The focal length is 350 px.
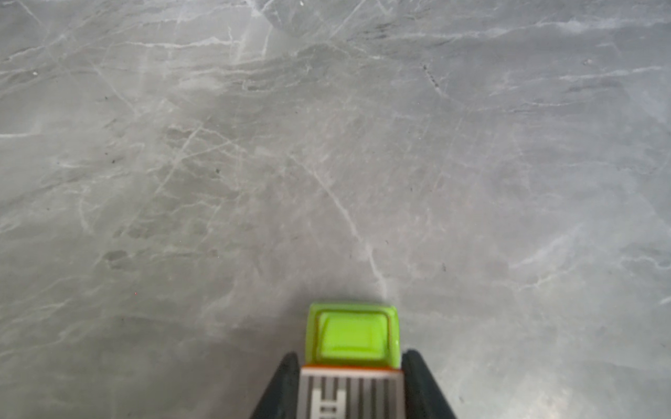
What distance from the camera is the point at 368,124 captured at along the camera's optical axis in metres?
0.153

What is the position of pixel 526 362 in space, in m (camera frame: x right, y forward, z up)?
(0.066, 0.125, -0.049)

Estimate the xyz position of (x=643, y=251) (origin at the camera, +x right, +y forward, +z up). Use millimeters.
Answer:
(121, 135, -15)

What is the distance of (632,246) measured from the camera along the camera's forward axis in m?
0.135

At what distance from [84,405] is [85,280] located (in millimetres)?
38

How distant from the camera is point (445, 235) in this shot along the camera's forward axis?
13.8cm

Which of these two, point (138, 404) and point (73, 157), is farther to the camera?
point (73, 157)

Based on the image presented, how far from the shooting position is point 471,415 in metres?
0.121

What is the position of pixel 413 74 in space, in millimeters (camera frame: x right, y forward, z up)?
(37, 160, 60)

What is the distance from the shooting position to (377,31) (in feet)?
0.552

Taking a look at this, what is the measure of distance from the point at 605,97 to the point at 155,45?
0.706 feet

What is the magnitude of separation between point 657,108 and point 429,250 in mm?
128

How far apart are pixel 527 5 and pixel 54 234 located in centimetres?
23.7

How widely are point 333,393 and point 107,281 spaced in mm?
96

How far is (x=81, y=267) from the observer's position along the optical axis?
0.453 ft

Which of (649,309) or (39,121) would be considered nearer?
(649,309)

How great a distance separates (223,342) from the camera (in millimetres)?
130

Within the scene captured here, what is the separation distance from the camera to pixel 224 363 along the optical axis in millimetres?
128

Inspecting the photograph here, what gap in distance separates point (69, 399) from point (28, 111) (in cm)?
11.4

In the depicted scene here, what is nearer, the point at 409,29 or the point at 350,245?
the point at 350,245

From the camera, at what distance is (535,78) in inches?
6.23
